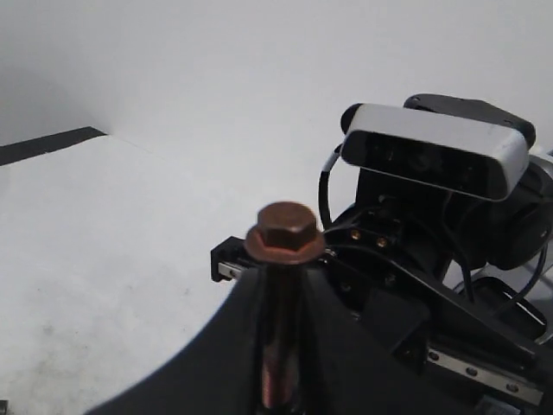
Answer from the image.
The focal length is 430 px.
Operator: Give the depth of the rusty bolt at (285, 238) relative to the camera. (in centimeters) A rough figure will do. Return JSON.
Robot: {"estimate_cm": 10}
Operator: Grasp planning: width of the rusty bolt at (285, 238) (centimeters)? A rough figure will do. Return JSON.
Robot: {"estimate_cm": 2}
